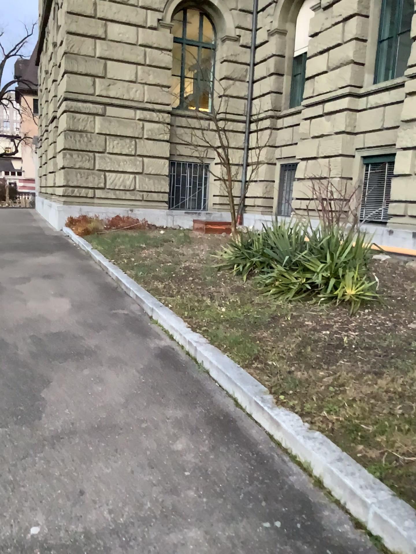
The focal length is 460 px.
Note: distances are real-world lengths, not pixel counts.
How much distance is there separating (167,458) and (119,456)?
237mm

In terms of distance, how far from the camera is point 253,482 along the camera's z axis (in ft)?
6.95

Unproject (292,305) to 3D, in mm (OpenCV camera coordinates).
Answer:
(891, 358, 4785)

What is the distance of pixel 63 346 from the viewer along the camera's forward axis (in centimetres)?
375

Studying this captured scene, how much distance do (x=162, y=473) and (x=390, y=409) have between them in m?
1.27

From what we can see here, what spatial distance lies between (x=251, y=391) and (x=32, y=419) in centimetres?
129

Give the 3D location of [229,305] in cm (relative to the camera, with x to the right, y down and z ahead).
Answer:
(23, 36, 478)

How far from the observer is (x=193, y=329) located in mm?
4070

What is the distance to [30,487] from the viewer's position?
2.01 m

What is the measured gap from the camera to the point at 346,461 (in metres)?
2.11

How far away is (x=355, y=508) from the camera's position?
1870 millimetres

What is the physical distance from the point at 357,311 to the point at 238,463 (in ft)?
8.84

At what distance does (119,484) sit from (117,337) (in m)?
2.05

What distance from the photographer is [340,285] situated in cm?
500

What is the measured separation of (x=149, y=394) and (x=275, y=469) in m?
1.05

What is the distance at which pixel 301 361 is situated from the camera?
323 cm

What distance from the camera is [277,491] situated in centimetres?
206

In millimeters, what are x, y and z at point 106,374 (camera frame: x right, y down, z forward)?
(-718, 737, 3258)
